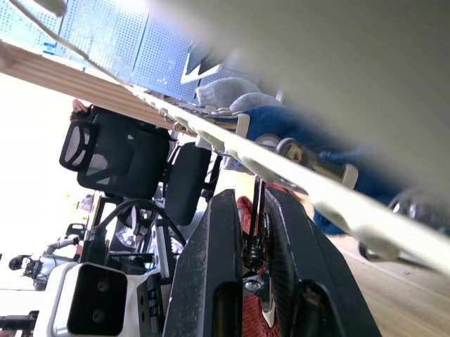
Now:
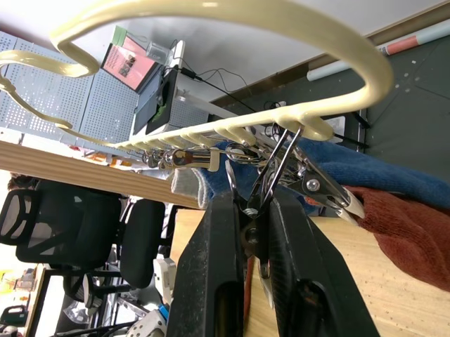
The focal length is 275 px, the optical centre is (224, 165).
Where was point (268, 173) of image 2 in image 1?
moved
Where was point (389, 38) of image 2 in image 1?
out of view
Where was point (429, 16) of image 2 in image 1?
out of view
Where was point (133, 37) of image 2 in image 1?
out of view
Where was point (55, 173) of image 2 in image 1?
[106, 103]
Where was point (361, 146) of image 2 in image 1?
hidden
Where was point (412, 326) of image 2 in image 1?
out of view
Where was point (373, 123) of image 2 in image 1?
out of view
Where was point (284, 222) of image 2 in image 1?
on the gripper
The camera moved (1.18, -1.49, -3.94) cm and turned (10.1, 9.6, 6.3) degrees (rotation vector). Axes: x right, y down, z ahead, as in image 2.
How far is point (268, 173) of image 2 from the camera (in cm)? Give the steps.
In image 1: it moved, so can't triangulate
Depth by eye: about 9.2 cm
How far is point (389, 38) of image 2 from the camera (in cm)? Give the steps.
In image 1: out of view, so can't triangulate
Depth by eye: about 101.3 cm
